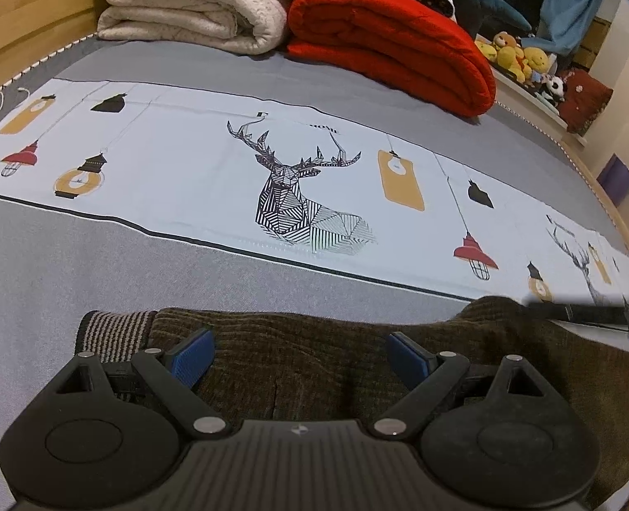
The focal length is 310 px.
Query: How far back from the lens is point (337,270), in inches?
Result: 11.1 inches
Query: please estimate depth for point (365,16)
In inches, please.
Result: 21.0 inches
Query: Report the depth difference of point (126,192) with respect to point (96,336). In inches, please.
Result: 5.3 inches
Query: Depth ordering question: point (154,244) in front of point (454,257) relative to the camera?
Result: yes
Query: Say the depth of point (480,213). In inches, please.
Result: 16.9 inches
